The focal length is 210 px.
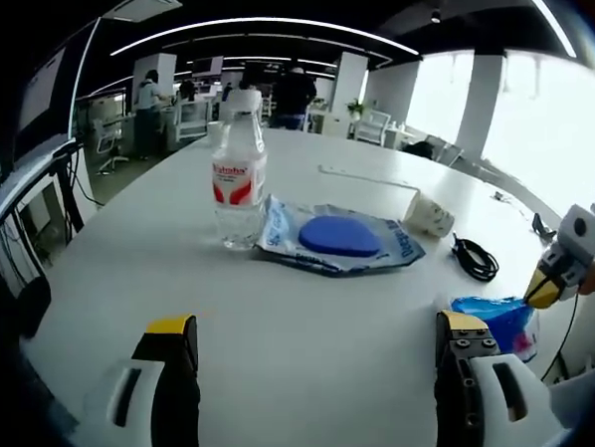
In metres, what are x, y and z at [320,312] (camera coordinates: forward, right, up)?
(0.189, 0.022, -0.085)

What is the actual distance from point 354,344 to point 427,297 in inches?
4.73

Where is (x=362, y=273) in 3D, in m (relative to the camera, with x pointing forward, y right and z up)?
(0.239, 0.078, -0.060)

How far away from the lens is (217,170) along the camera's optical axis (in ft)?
0.620

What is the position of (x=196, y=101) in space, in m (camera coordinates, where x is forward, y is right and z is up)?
(2.206, -1.356, 1.610)

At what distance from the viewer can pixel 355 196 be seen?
42.1 centimetres

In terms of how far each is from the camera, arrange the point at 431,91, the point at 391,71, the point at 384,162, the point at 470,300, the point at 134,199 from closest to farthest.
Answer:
the point at 470,300, the point at 134,199, the point at 384,162, the point at 431,91, the point at 391,71

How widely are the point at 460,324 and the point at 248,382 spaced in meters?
0.147

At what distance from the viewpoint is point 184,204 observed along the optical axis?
1.046 ft

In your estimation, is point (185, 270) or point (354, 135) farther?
point (354, 135)

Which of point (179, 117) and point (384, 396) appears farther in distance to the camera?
point (179, 117)

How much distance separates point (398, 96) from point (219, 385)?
212.21 inches

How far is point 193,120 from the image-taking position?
230.8cm

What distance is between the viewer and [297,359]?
0.146m

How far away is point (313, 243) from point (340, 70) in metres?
5.940

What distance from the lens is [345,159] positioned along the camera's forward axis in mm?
646

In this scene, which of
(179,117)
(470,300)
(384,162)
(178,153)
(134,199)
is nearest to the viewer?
(470,300)

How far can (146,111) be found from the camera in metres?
2.280

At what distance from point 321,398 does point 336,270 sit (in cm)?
14.2

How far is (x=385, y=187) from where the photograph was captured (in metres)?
0.493

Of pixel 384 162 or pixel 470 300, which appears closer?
pixel 470 300

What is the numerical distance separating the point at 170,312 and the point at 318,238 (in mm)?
192

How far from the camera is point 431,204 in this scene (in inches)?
12.14
